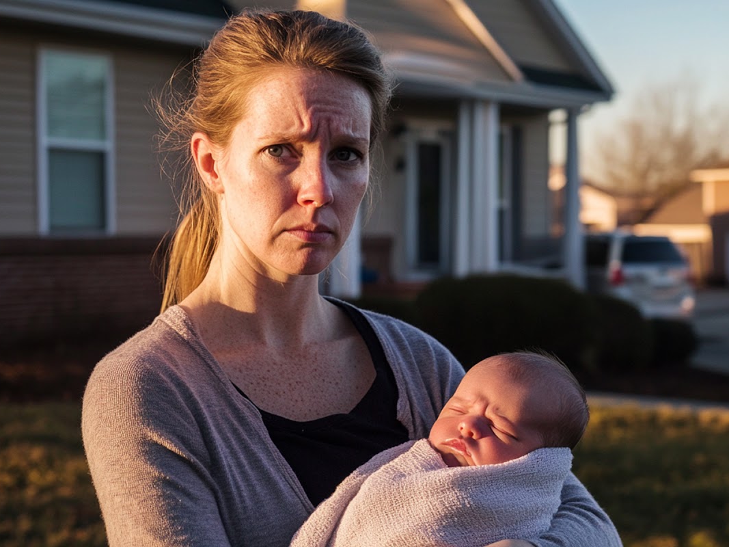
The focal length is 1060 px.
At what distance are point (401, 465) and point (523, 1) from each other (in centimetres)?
1437

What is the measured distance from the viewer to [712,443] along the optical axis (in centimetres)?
809

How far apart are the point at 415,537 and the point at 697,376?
1101cm

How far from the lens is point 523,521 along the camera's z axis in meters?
1.99

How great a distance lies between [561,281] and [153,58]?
17.4ft

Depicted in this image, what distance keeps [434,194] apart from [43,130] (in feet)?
20.2

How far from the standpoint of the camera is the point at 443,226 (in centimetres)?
1530

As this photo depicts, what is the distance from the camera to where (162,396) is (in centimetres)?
189

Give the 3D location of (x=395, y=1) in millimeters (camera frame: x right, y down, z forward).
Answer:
(385, -3399, 13192)

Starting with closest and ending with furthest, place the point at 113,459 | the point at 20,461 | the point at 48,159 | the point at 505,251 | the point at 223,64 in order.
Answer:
the point at 113,459 → the point at 223,64 → the point at 20,461 → the point at 48,159 → the point at 505,251

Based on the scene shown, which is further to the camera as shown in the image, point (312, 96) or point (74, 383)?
point (74, 383)

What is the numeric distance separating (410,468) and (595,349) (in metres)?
10.1

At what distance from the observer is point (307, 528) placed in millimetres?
1938

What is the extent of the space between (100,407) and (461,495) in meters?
0.67

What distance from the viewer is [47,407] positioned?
27.8ft

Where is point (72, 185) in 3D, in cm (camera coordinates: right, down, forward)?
(-313, -94, 1152)

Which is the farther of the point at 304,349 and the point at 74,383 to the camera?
the point at 74,383

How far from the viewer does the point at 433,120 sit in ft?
49.6

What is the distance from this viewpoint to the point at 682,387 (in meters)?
11.3

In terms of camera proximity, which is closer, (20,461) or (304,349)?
(304,349)

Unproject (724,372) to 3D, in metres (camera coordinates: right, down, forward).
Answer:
(4.35, 1.20, 12.58)

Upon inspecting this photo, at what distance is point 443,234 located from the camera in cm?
1526

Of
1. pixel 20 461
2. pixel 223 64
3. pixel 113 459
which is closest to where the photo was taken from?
pixel 113 459
